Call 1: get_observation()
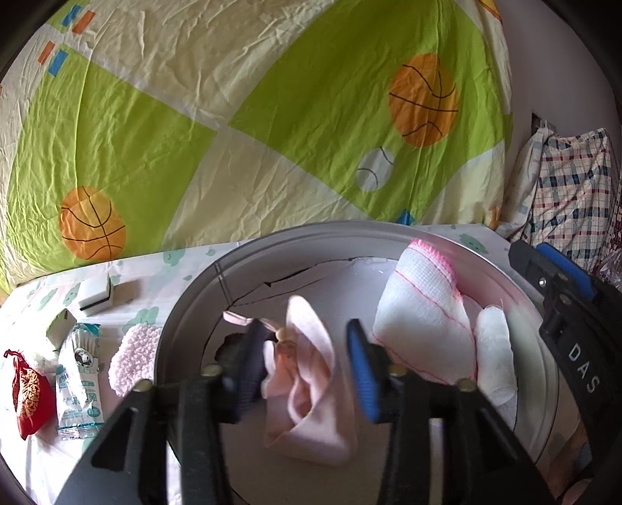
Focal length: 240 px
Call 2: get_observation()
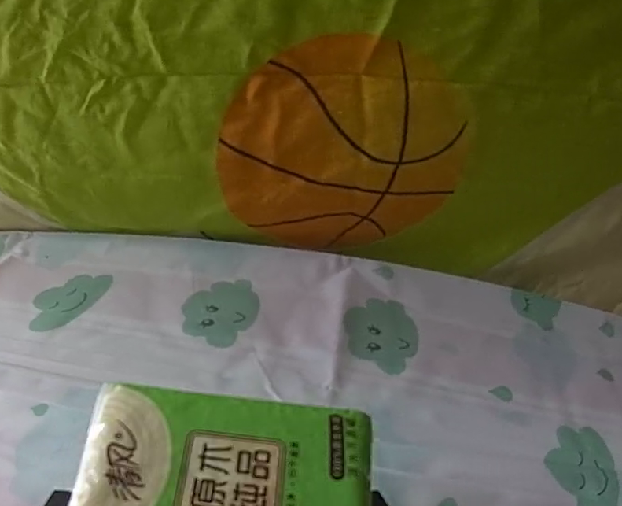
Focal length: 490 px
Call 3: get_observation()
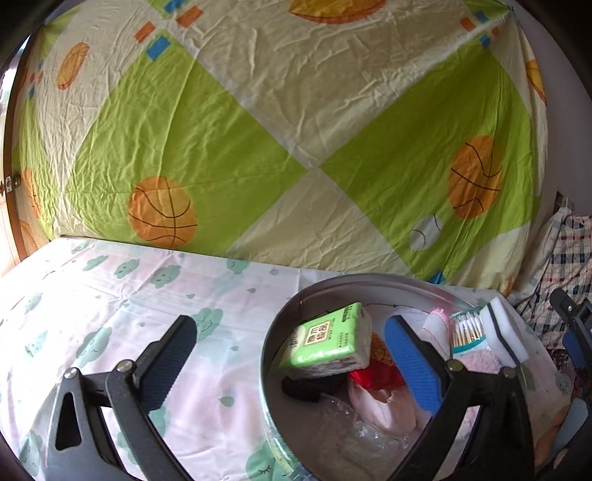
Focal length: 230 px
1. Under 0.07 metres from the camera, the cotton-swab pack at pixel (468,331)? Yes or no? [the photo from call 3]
no
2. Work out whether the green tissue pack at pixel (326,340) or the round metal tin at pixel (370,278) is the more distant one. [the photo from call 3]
the round metal tin
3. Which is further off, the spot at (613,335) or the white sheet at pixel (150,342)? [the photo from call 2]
the spot at (613,335)
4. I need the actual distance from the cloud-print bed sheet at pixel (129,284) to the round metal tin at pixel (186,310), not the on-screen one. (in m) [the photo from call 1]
0.209 metres
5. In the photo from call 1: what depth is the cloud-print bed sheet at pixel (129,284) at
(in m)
0.277 metres
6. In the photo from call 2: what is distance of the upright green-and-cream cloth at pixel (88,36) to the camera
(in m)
0.246 metres
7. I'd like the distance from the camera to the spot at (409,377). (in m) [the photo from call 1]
0.072 metres
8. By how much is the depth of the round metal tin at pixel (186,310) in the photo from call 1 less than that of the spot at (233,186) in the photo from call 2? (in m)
0.144 metres
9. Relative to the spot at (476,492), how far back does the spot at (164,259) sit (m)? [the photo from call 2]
0.146 metres
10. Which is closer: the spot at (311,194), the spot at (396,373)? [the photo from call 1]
the spot at (396,373)
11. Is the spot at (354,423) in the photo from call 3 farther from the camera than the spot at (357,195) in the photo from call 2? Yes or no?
no
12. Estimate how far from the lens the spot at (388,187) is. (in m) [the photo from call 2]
0.295 metres
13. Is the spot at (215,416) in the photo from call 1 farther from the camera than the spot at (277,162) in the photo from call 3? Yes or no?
no
